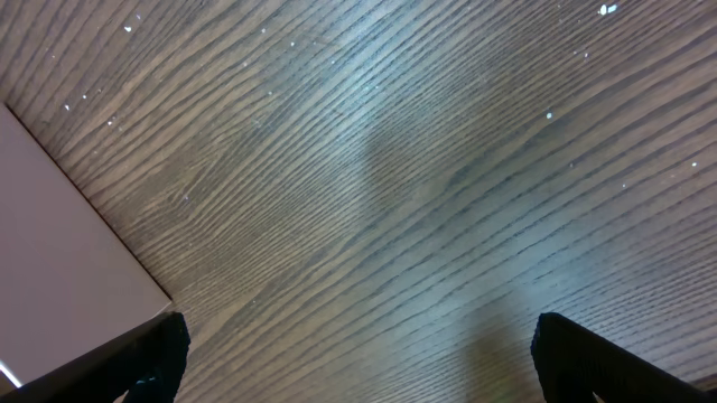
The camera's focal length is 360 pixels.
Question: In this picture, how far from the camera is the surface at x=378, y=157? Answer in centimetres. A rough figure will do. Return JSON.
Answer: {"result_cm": 22}

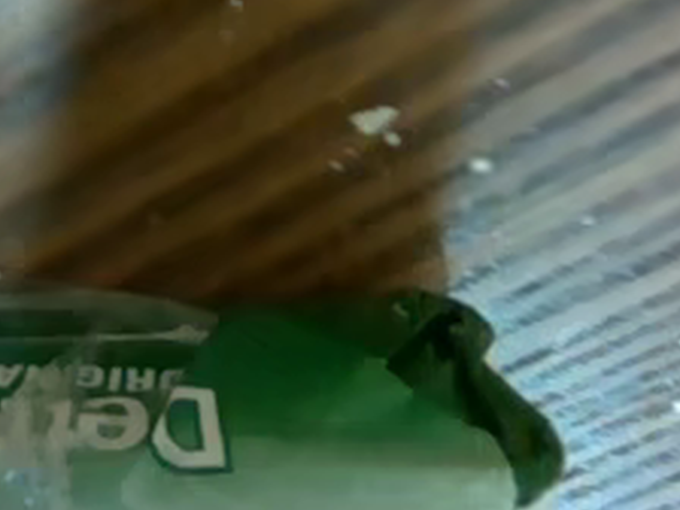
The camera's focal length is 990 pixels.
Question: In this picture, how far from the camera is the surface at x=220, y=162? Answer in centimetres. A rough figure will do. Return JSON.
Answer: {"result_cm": 7}

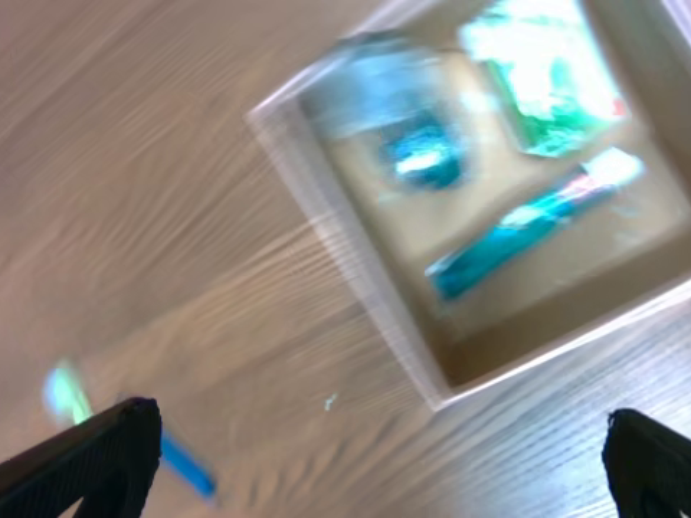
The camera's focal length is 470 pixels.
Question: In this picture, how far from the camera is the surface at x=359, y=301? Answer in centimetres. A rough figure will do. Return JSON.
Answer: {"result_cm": 36}

